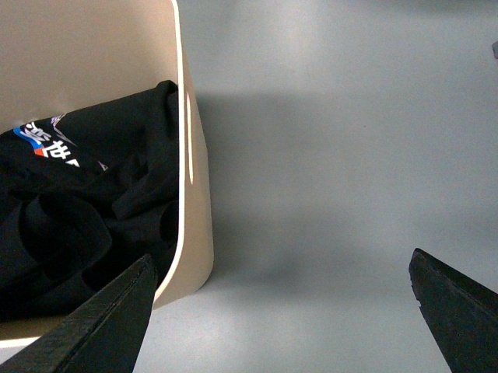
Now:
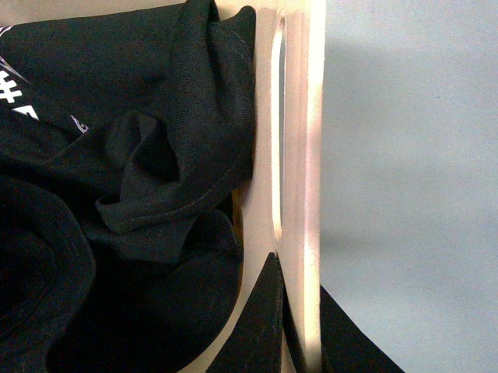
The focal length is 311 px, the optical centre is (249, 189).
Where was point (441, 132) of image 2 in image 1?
[373, 150]
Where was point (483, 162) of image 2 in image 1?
[411, 169]
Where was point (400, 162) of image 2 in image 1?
[341, 175]
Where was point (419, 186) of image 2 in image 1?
[359, 192]
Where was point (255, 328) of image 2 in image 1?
on the gripper
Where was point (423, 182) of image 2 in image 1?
[362, 188]
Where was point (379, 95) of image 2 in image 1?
[320, 128]
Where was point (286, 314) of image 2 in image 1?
on the gripper
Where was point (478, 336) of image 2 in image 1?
hidden
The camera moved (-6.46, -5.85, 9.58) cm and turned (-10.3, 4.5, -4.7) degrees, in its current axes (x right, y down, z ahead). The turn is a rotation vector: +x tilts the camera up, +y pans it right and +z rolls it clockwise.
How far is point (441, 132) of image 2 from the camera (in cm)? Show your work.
In image 1: (373, 150)
Lens distortion: small
With the camera's turn undone = (373, 150) rotated by (10.3, -4.5, 4.7) degrees = (354, 103)
Parallax in x = 354 - 441 = -87 px
Pixels from centre = 354 - 249 = 105 px
Depth = (focal length · move right - pixels from centre · move ahead) / parallax = (311 · (-6.46) - 105 · 9.58) / (-87) = (-2009.06 - 1005.9) / (-87) = -3014.96 / (-87) = 34.7 cm
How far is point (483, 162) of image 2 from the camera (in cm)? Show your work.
In image 1: (411, 169)
Lens distortion: small
With the camera's turn undone = (411, 169) rotated by (10.3, -4.5, 4.7) degrees = (388, 126)
Parallax in x = 388 - 483 = -95 px
Pixels from centre = 388 - 249 = 139 px
Depth = (focal length · move right - pixels from centre · move ahead) / parallax = (311 · (-6.46) - 139 · 9.58) / (-95) = (-2009.06 - 1331.62) / (-95) = -3340.68 / (-95) = 35.2 cm
